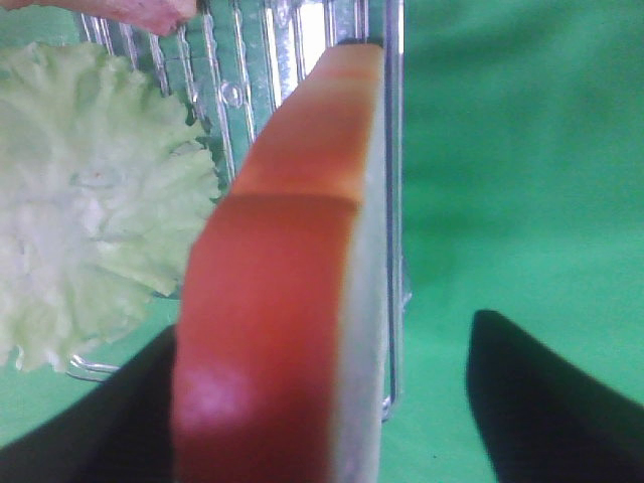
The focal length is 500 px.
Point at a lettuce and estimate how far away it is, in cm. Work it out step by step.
Pixel: (108, 180)
Opposite edges: (109, 55), (109, 339)
Span in pixels = 339 − 55 = 284 px
True span ≈ 11.1 cm
Depth = focal length × true span / span in pixels = 500 × 11.1 / 284 = 19.5 cm
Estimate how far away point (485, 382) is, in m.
0.11
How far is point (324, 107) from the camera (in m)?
0.10
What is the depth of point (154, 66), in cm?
18.9
